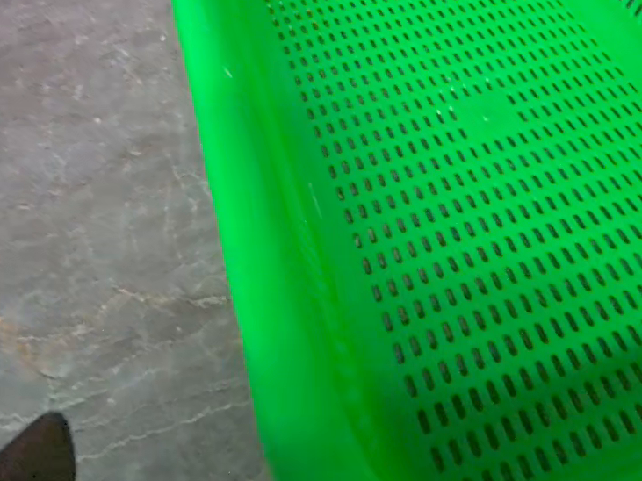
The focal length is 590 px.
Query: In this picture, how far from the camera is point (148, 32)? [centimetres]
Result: 32.8
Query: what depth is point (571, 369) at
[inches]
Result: 8.8
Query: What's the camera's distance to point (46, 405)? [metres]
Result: 0.230
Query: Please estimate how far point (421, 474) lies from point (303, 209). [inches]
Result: 4.1
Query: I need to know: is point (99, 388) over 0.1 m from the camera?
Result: yes
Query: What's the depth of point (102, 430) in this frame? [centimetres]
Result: 22.5
